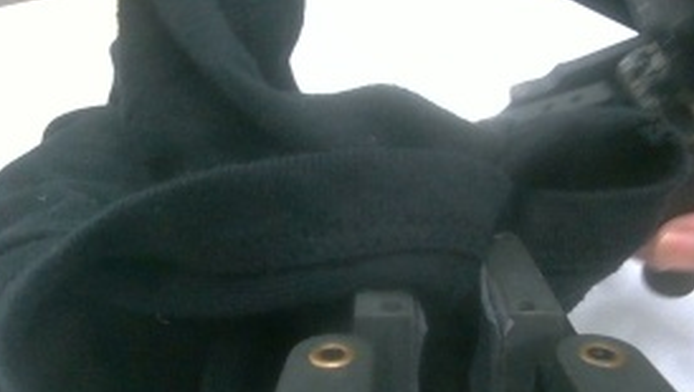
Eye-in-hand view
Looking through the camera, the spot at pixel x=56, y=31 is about 41 cm away.
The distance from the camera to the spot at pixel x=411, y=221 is 9 cm.
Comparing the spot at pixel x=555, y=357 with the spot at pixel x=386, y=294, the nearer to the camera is the spot at pixel x=555, y=357.
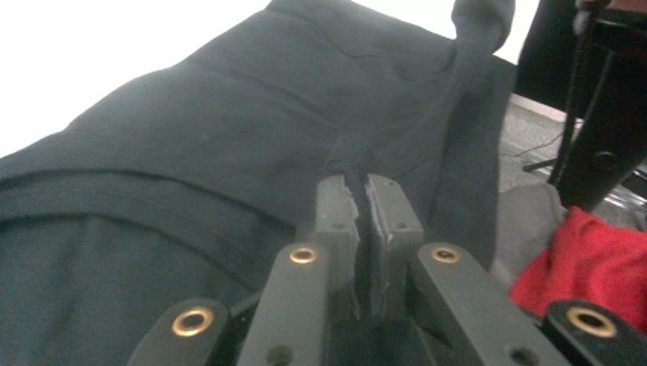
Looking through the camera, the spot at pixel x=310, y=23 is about 28 cm away.
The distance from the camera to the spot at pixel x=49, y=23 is 24 cm.
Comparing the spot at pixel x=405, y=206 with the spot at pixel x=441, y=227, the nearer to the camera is the spot at pixel x=405, y=206.
